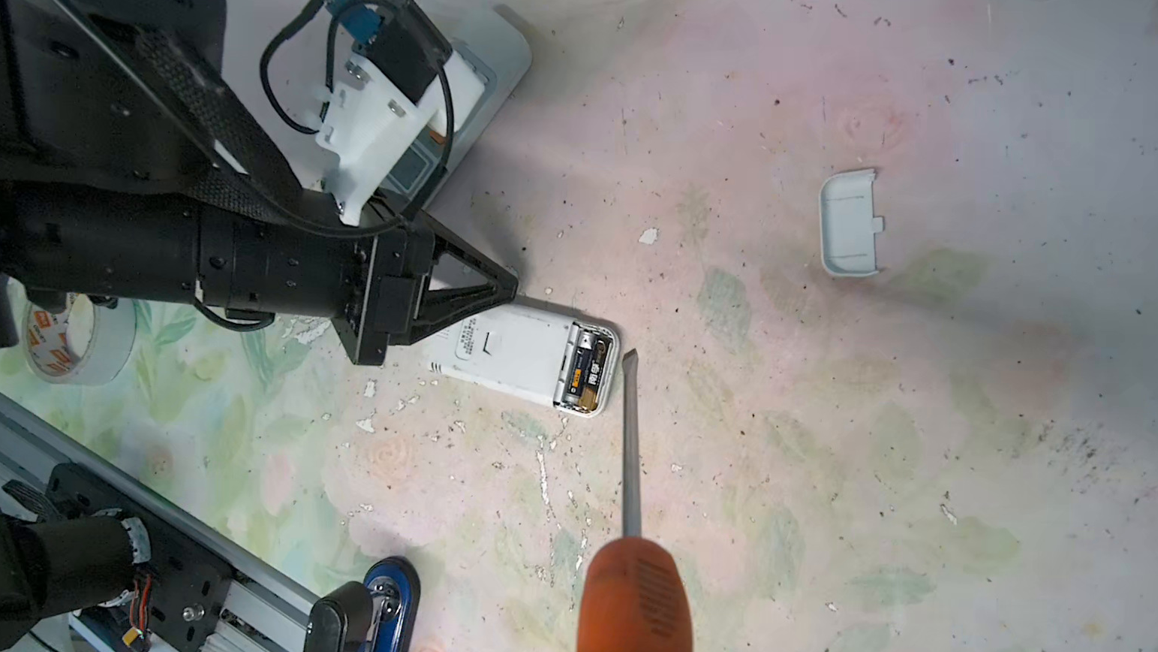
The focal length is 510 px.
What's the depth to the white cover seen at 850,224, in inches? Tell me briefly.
The white cover seen at 850,224 sits 11.6 in from the camera.
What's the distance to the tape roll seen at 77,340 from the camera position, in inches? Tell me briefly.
From the lens, the tape roll seen at 77,340 is about 16.3 in away.
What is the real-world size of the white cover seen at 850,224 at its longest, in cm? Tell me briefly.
The estimate for the length of the white cover seen at 850,224 is 5.8 cm.
